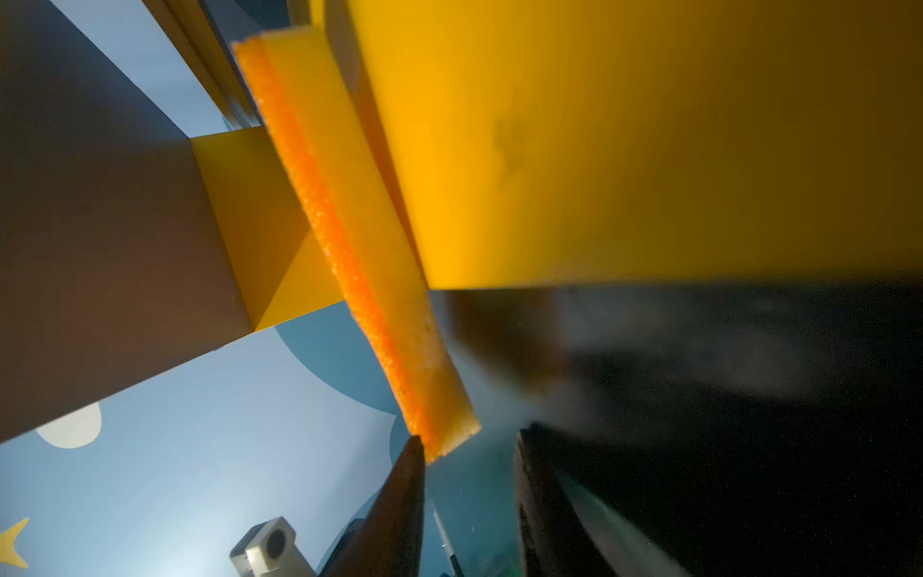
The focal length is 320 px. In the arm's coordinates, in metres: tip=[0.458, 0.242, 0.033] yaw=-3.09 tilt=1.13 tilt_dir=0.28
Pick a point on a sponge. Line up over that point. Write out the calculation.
Sponge: at (299, 111)
Going straight down, the gripper lands at: (460, 451)
Offset right in the image ≈ -0.050 m
Offset up in the image ≈ 0.077 m
Image right, in the arm's axes = (cos(yaw), sin(yaw)) = (cos(-3.09), sin(-3.09)) = (-0.999, -0.052)
Image up, in the arm's axes = (-sin(yaw), cos(yaw)) = (0.052, -0.999)
Move = offset right * image right + offset up * image up = -0.050 * (-0.999, -0.052) + 0.077 * (0.052, -0.999) = (0.054, -0.074) m
Goal = tip + move = (0.458, 0.242) + (0.054, -0.074) = (0.512, 0.168) m
Distance to move = sqrt(0.054^2 + (-0.074)^2) = 0.092 m
Lined up already (within 0.02 m)? 0.092 >= 0.02, so no
